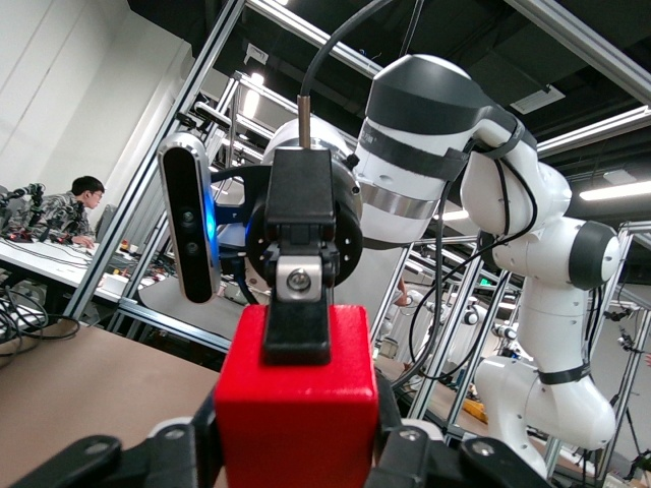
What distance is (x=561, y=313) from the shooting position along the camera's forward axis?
0.69m

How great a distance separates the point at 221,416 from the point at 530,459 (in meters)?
0.80

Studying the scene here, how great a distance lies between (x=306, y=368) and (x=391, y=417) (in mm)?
31

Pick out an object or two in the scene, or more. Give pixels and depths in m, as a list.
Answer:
- block (295, 407): 0.121 m

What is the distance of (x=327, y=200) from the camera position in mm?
157

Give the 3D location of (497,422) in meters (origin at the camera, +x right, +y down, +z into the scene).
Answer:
(0.331, 0.341, 0.765)

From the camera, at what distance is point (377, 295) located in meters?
2.11

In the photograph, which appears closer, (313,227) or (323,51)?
(313,227)

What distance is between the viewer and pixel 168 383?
1.01 metres

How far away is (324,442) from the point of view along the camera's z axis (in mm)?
128

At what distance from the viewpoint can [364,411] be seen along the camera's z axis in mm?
122

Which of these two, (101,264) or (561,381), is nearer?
(561,381)

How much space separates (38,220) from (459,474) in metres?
2.71

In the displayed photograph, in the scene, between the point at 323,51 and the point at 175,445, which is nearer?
the point at 175,445

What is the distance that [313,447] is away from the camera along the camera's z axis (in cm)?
12.9

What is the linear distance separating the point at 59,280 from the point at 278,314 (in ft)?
6.47

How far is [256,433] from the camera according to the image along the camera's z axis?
127 mm

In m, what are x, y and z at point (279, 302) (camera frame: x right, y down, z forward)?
(-0.018, 0.019, 0.140)
